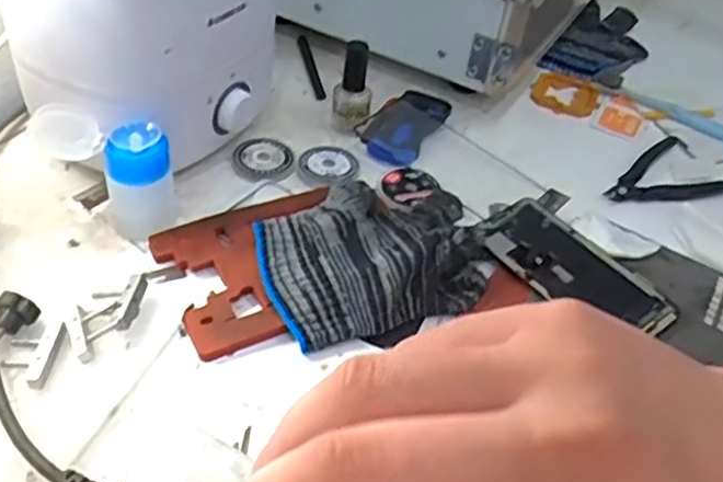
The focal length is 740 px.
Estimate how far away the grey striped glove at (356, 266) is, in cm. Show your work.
Opposite edges: (263, 287), (473, 227)
Physical size ≈ 15.0 cm
Apparent size = √((473 − 263)² + (287 − 227)²) = 218 px
Depth = focal length × physical size / apparent size = 740 × 15.0 / 218 = 50.9 cm
